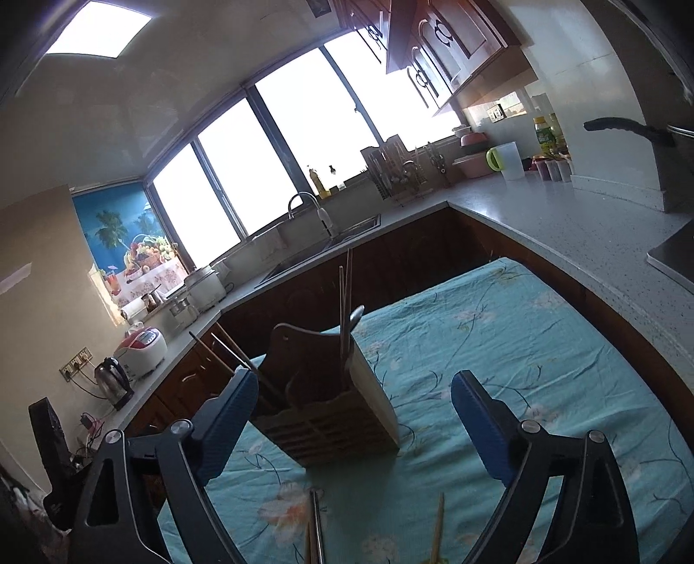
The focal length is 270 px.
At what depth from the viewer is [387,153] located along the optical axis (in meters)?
1.404

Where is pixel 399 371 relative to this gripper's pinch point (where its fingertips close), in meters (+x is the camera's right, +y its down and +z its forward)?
(0.075, 0.082, 0.284)

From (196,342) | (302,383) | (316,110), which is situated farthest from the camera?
(316,110)

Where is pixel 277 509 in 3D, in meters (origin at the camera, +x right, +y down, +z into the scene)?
(-0.099, 0.281, 0.259)

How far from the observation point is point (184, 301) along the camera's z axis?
1.667 m

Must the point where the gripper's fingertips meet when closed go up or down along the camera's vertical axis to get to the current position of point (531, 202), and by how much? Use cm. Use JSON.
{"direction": "up", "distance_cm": 31.0}

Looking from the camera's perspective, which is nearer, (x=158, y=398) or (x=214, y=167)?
(x=158, y=398)

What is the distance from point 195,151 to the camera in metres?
1.771

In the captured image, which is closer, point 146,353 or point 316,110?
point 146,353

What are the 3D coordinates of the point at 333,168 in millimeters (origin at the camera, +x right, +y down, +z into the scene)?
(-131, -880, 1677)

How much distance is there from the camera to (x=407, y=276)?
1311 millimetres

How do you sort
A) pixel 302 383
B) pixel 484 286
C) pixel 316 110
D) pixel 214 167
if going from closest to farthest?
pixel 302 383 < pixel 484 286 < pixel 316 110 < pixel 214 167

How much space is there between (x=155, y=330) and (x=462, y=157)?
1.981 metres

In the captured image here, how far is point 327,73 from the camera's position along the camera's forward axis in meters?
1.480

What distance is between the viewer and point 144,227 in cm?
177.0

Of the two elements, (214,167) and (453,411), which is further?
(214,167)

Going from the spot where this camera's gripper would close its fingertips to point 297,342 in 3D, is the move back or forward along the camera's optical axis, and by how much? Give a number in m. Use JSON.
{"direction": "forward", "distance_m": 0.171}

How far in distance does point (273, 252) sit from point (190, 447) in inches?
76.64

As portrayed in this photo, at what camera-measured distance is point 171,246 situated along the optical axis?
2054mm

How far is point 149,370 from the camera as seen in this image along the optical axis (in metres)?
1.051

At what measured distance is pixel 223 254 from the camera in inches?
81.28

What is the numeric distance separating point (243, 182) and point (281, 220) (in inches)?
19.37

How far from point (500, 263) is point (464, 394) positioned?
53.4 cm

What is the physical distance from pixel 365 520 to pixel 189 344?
1317mm

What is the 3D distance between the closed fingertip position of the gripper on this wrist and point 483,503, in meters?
0.204

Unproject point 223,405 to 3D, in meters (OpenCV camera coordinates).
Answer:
(-0.046, 0.039, 0.082)

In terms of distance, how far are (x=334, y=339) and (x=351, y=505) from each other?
0.656 ft
